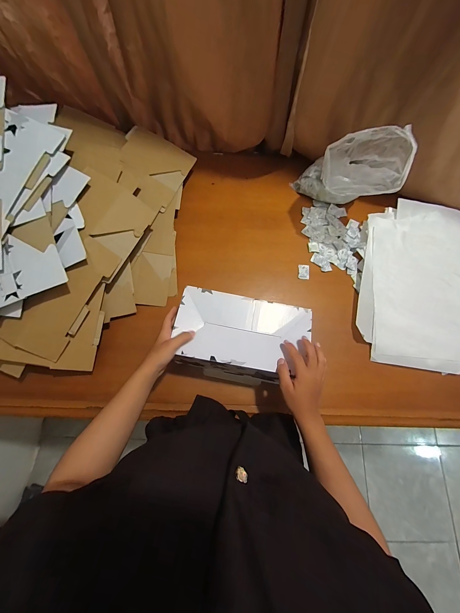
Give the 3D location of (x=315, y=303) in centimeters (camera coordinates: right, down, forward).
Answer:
(22.1, -0.9, 61.6)

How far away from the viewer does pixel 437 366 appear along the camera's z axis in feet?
1.817

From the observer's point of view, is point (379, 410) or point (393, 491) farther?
point (393, 491)

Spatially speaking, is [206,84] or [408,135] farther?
[206,84]

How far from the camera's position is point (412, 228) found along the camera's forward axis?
653 millimetres

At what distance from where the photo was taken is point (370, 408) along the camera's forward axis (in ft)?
1.786

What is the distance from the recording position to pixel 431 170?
0.589 meters

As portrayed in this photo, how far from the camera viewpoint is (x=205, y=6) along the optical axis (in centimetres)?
42.4

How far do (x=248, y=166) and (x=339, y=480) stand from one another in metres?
0.811

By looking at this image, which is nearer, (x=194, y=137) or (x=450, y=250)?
(x=450, y=250)

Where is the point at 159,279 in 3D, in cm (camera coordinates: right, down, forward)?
(-18.1, -7.0, 60.7)

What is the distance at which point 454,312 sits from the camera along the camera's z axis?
0.578 meters

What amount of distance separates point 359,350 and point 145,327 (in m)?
0.530

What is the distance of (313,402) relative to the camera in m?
0.430

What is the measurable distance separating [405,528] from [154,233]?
5.191 feet

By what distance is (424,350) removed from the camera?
56.5 centimetres

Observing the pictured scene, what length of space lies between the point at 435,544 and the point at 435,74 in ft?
5.503

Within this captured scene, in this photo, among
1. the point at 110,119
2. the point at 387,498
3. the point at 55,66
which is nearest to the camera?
the point at 55,66

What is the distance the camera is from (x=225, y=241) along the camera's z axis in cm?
66.2

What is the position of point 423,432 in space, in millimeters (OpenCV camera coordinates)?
(961, 623, 1179)

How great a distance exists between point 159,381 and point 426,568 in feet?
4.840

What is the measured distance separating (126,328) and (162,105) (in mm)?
592

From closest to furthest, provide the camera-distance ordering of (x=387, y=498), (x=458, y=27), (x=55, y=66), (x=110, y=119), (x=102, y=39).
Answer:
1. (x=458, y=27)
2. (x=102, y=39)
3. (x=55, y=66)
4. (x=110, y=119)
5. (x=387, y=498)
